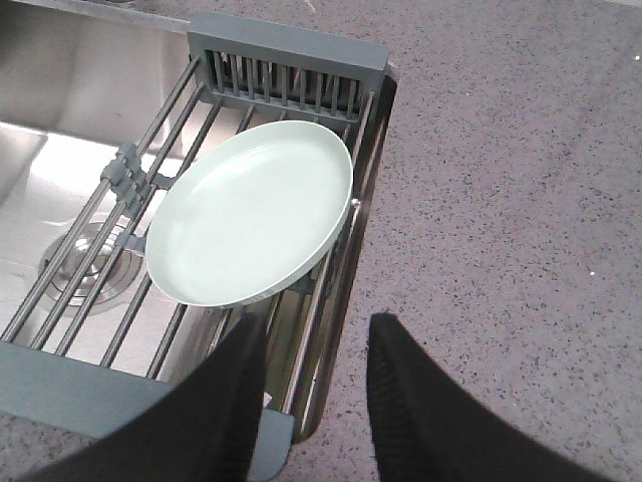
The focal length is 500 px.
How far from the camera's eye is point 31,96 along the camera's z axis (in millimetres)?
608

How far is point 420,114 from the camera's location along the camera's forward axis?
1.322 feet

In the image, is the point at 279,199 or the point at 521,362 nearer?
the point at 521,362

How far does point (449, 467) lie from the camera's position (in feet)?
0.203

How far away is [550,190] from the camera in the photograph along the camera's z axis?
1.184 feet

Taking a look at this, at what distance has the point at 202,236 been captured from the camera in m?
0.397

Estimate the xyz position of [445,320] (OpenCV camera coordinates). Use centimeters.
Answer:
(7.4, 5.6, 29.8)

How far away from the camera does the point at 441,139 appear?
1.274 ft

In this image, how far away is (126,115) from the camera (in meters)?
0.601

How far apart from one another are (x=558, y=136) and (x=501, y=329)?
0.183 metres

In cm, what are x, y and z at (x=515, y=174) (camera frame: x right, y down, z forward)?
(14.2, -3.9, 36.9)

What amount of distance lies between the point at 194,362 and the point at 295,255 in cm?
10.3

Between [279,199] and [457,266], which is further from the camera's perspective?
[279,199]

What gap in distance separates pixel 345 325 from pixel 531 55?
318mm

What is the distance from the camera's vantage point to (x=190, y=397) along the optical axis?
0.079m

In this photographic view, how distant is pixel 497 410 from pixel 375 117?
260 millimetres

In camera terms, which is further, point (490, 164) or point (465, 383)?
point (490, 164)
